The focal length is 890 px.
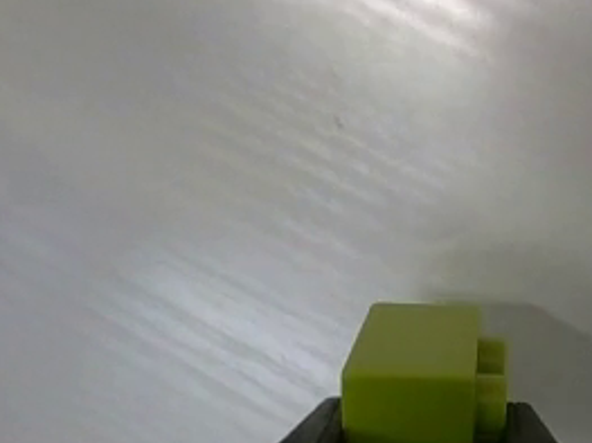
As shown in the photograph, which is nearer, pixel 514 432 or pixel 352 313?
pixel 514 432

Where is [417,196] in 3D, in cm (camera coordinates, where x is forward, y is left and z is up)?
(16.7, -2.3, 0.5)

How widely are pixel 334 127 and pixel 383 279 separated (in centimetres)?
3.1

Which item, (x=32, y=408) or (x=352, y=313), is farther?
(x=32, y=408)

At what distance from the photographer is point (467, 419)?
0.125 meters

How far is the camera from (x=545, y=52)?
156 millimetres

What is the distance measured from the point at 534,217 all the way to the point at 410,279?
27mm

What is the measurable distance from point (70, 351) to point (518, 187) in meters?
0.100

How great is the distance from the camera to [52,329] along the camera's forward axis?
195mm

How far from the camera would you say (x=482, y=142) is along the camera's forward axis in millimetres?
162

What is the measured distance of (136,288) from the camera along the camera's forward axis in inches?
7.38

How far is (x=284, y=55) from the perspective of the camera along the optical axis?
0.556ft

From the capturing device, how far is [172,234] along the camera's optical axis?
0.183 m

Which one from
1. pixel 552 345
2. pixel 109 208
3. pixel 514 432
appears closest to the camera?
pixel 514 432

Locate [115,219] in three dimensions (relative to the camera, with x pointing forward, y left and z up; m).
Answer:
(0.186, 0.035, 0.000)

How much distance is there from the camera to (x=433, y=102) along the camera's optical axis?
0.535ft

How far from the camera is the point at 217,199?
0.179 m

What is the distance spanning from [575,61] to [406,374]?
67mm

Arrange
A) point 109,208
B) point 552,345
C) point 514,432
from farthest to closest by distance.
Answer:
point 109,208 → point 552,345 → point 514,432

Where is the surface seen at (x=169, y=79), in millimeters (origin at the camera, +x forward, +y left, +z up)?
(177, 23, 26)

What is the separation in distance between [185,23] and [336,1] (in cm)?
2.9

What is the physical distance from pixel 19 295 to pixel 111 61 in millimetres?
53
